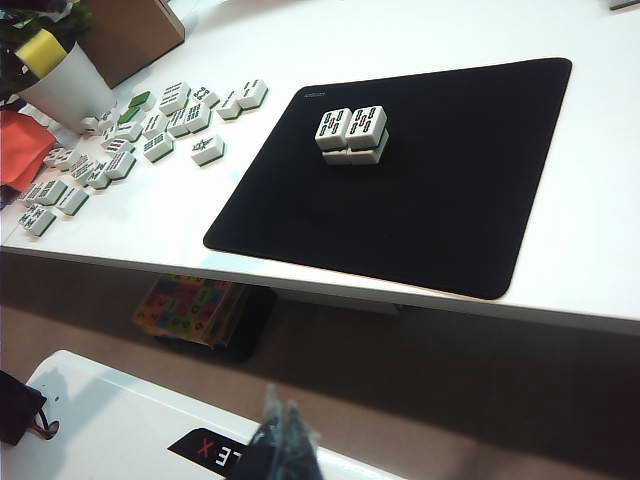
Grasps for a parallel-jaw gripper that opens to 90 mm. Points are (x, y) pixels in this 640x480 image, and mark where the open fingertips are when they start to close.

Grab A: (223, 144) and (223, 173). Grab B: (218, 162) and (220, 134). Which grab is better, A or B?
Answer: B

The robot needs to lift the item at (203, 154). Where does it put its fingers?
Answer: [[186, 163], [233, 146]]

